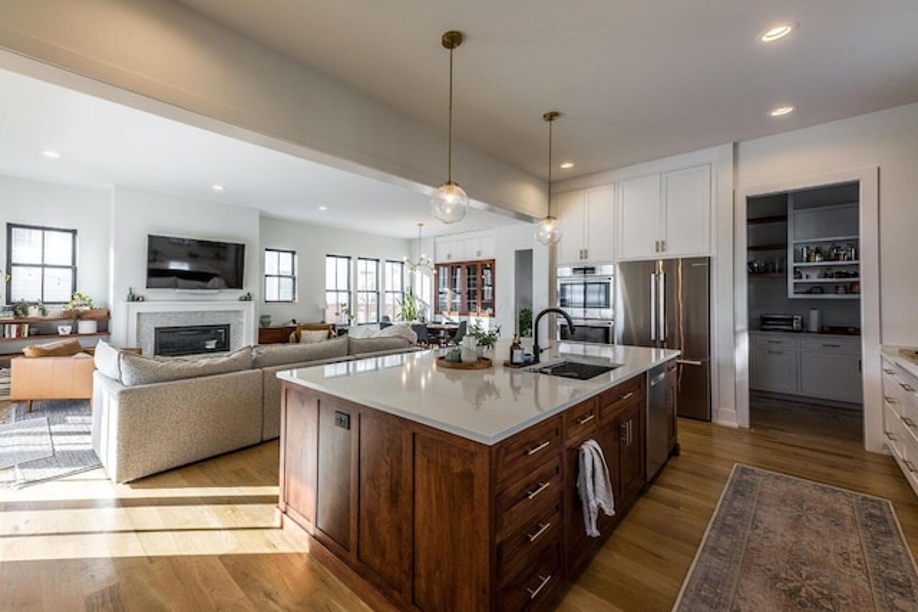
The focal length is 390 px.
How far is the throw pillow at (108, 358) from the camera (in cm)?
303.5
